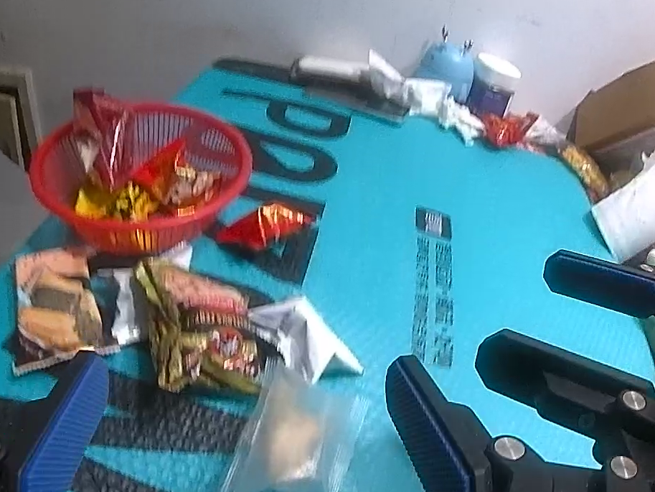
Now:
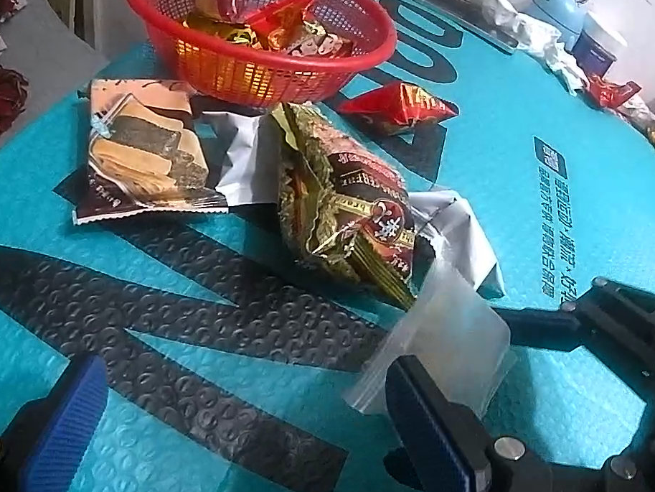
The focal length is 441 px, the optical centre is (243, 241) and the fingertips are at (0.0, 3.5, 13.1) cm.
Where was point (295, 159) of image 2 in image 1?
[156, 307]
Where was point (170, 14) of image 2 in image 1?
[65, 190]
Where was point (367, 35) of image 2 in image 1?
[231, 169]
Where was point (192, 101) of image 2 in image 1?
[90, 262]
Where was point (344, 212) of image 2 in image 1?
[187, 348]
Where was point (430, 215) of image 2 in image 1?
[279, 323]
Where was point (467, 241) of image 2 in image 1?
[307, 340]
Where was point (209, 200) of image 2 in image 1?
[104, 343]
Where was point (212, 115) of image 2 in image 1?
[104, 272]
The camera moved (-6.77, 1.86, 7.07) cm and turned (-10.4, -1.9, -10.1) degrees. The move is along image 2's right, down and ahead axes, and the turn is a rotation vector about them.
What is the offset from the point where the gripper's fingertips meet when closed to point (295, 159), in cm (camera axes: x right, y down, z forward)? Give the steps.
Same point in image 1: (156, 307)
Lens distortion: small
Corrected for the turn = (156, 307) rotated by (10.4, 1.9, 10.1) degrees = (169, 212)
Parallax in x = 169 − 295 = -126 px
Pixels from centre = 169 − 243 = -74 px
Depth = (focal length × move right − pixels from centre × move ahead) / parallax = (441 × (-6.77) − (-74) × 7.07) / (-126) = (-2985.57 − (-523.18)) / (-126) = -2462.39 / (-126) = 19.5 cm
Right of the camera = (x − centre x) × depth / focal length = (295 − 243) × 19.5 / 441 = 2.3 cm
Down from the camera = (y − centre y) × depth / focal length = (159 − 241) × 19.5 / 441 = -3.6 cm
Offset = (right, down, depth) − fingertips = (2.3, -3.6, 19.5) − (0.0, 3.5, 13.1) = (2.3, -7.1, 6.4) cm
Between the fingers? no
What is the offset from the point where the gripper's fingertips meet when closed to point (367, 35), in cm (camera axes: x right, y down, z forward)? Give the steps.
Same point in image 1: (231, 169)
Lens distortion: too large to triangulate
Estimated depth ≈ 27.7 cm
Right of the camera ≈ 8.7 cm
Down from the camera ≈ -14.4 cm
Offset = (right, down, depth) − fingertips = (8.7, -14.4, 27.7) − (0.0, 3.5, 13.1) = (8.7, -17.9, 14.6) cm
Between the fingers? no
